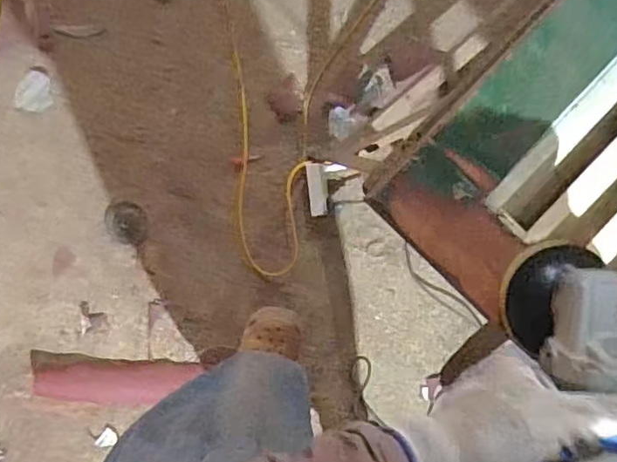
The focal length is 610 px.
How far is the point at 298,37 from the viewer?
3.967 feet

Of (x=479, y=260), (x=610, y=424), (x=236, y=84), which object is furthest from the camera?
(x=236, y=84)

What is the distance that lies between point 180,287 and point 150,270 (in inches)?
2.67

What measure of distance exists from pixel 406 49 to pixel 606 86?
0.78 meters

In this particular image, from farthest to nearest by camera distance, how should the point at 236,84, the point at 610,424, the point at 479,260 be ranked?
1. the point at 236,84
2. the point at 479,260
3. the point at 610,424

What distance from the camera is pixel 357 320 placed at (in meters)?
1.23

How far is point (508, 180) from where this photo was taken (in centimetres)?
45.7

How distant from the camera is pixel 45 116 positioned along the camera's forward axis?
120.2 centimetres

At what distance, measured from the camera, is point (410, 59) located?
1.20 meters

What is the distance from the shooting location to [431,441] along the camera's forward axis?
1.021ft

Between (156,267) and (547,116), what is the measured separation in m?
0.92

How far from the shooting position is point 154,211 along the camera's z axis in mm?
1220

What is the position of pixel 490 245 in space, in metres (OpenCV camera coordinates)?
(0.136, 0.011, 0.452)

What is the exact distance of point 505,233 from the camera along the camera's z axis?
453 millimetres

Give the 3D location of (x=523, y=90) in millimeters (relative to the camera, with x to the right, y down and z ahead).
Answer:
(161, -105, 455)

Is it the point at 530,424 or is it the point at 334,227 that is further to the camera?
the point at 334,227

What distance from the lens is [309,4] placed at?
120.1cm

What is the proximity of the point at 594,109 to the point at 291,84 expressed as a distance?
0.80 meters

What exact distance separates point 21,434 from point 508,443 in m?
1.19

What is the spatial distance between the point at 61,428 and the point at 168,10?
0.87m

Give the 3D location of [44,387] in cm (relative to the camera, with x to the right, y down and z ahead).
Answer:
(-53.2, 31.6, 122.3)

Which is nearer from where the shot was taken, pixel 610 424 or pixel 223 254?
pixel 610 424

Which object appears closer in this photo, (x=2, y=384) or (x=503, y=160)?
(x=503, y=160)
